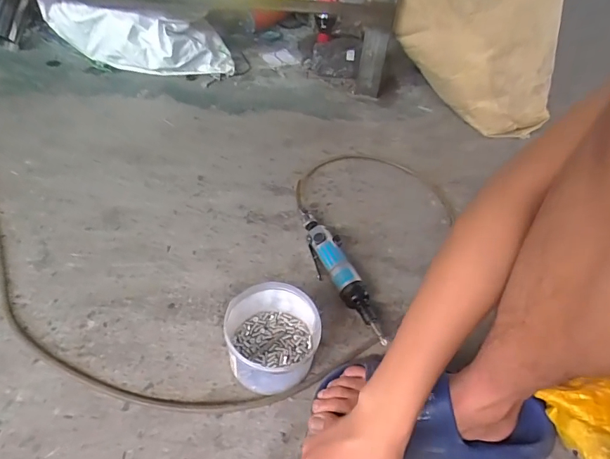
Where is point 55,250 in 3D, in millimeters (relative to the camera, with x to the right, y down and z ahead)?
(-397, 34, 644)

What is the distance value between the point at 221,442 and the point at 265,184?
1.492 ft

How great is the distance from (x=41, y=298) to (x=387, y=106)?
841 mm

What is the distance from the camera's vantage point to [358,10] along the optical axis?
86.9cm

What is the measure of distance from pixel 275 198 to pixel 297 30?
738 millimetres

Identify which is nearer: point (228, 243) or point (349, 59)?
point (228, 243)

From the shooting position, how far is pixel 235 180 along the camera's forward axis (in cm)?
78.6

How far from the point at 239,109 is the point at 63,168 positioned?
0.40 meters

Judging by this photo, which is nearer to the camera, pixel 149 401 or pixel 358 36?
pixel 149 401

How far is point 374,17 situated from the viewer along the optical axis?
90.6 cm

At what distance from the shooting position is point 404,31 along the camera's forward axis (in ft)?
3.07

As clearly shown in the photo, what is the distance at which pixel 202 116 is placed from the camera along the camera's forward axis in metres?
0.93

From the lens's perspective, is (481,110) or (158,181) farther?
(481,110)

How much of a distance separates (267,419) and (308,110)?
2.408ft

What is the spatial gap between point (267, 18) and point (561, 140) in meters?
1.08

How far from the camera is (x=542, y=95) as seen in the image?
2.903 feet

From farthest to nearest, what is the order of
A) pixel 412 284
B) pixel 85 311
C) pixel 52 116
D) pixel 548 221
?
1. pixel 52 116
2. pixel 412 284
3. pixel 85 311
4. pixel 548 221

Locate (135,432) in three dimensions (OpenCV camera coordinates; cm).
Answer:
(-19.8, 23.8, 47.6)

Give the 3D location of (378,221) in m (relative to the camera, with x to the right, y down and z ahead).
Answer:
(0.134, -0.015, 0.741)

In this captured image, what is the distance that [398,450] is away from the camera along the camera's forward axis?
353 mm

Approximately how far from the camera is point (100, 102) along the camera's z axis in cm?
93.1

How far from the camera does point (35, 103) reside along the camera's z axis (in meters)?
0.93

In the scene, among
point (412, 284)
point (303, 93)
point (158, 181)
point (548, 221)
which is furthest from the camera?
point (303, 93)
